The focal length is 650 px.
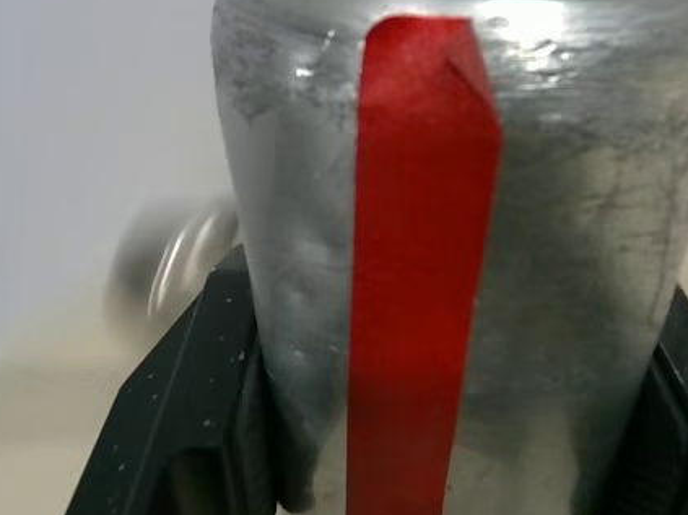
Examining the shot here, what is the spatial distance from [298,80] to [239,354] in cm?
2.8

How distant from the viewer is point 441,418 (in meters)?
0.061

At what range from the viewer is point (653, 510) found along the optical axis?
6.5 centimetres

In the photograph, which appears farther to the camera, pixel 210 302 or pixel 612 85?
pixel 210 302

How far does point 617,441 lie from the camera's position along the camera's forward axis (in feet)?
0.223

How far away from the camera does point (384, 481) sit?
0.220ft

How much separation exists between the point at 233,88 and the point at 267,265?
0.055 ft

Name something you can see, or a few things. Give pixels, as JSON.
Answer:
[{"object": "jar", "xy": [469, 229]}]

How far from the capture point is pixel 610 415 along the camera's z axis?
0.210 ft

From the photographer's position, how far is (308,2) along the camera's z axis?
5.5 cm

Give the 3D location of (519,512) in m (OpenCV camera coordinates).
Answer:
(0.018, 0.027, 0.068)

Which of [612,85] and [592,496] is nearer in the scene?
[612,85]

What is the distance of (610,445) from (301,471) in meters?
0.033

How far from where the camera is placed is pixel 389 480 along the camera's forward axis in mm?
67

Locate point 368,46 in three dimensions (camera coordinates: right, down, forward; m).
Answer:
(0.002, -0.018, 0.052)

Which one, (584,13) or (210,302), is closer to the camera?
(584,13)

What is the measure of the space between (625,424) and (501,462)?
0.015 m

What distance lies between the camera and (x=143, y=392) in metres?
0.064
